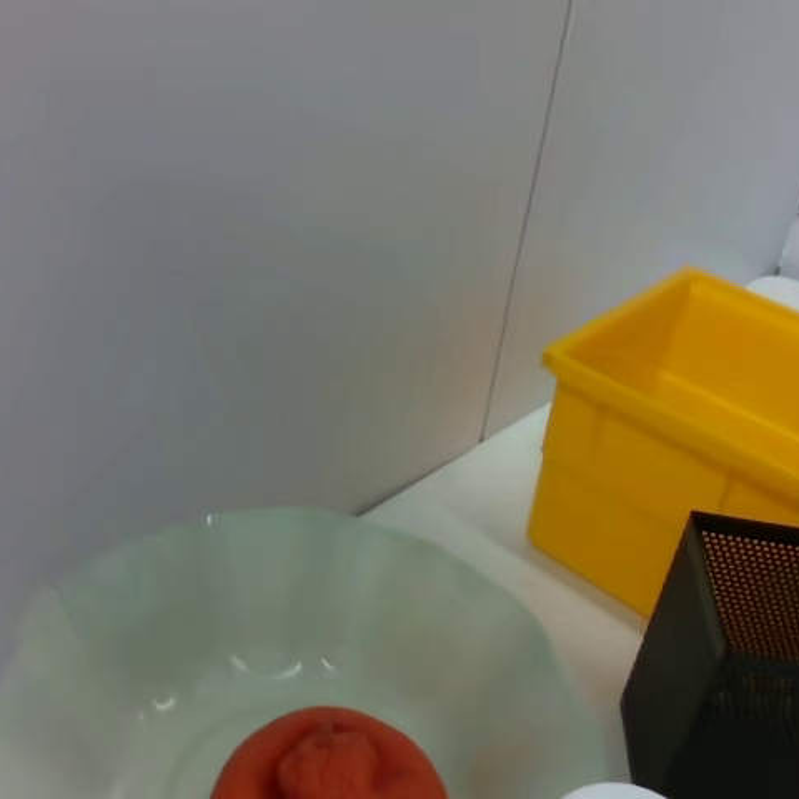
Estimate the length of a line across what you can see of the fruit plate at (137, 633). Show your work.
True size ≈ 20.2 cm
Edge pixels: (15, 654), (551, 654)
Size in the image = 551 - 15 = 536 px
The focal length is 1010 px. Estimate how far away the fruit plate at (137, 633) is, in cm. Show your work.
Depth = focal length × true size / size in the image = 1010 × 20.2 / 536 = 38.1 cm
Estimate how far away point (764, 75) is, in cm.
66.2
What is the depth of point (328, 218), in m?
0.417
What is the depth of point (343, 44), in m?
0.379
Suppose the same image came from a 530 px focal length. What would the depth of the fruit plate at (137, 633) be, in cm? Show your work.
Depth = focal length × true size / size in the image = 530 × 20.2 / 536 = 20.0 cm
